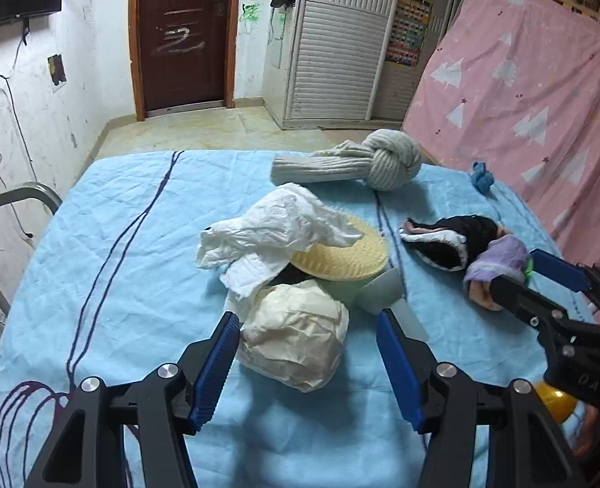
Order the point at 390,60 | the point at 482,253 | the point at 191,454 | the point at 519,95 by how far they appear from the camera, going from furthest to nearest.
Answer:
the point at 390,60
the point at 519,95
the point at 482,253
the point at 191,454

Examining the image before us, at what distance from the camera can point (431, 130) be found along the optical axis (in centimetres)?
145.6

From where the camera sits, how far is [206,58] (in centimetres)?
189.2

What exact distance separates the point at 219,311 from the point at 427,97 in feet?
5.85

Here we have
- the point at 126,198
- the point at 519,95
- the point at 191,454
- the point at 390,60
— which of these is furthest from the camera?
the point at 390,60

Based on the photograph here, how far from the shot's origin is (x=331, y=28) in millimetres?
1463

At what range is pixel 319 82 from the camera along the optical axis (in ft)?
5.83

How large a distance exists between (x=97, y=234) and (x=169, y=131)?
6.762 ft

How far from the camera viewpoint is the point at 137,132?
1837mm

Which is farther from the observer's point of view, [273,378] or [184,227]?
[184,227]

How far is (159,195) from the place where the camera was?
21.7 cm

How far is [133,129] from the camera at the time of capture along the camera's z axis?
1856 millimetres

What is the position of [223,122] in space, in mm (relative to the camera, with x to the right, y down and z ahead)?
(-610, -970, 2011)

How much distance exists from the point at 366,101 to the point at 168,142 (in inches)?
61.70

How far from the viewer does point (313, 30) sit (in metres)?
1.45

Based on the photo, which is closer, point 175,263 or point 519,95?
point 175,263

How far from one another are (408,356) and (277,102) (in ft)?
7.22

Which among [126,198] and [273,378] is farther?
[126,198]

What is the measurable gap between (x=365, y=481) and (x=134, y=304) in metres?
0.16

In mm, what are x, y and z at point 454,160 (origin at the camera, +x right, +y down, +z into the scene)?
(883, -480, 1360)

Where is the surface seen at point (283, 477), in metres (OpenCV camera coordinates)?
(-0.008, 0.108, 0.095)

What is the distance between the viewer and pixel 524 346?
6.09 inches

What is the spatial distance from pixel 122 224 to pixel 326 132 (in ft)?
6.81
